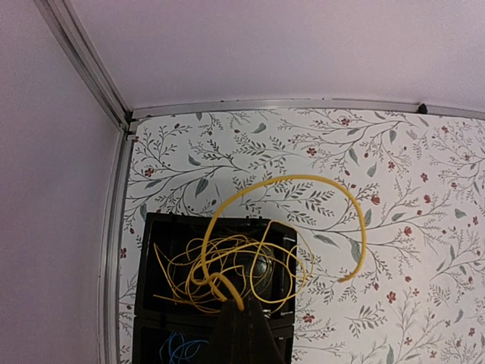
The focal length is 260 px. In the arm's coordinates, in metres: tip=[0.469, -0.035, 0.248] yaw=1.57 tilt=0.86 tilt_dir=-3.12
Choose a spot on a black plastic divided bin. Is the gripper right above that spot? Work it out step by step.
Black plastic divided bin: pixel (170, 231)
Spot straight below the gripper: (245, 293)
Gap right in the image ≈ -0.091 m
Gap up in the image ≈ 0.074 m
Image right, in the arm's axes = (cos(yaw), sin(yaw)) = (cos(1.57), sin(1.57)) = (0.001, 1.000)
Image up, in the arm's axes = (-sin(yaw), cos(yaw)) = (-1.000, 0.001)
Move = gap right · image right + gap up · image up = -0.091 · (0.001, 1.000) + 0.074 · (-1.000, 0.001) = (-0.074, -0.091) m
New position = tip + move = (0.469, -0.035) + (-0.074, -0.091) = (0.395, -0.126) m
Distance to move = √((-0.074)² + (-0.091)²) = 0.117 m
Lined up (within 0.02 m)? 0.117 ≥ 0.02, so no
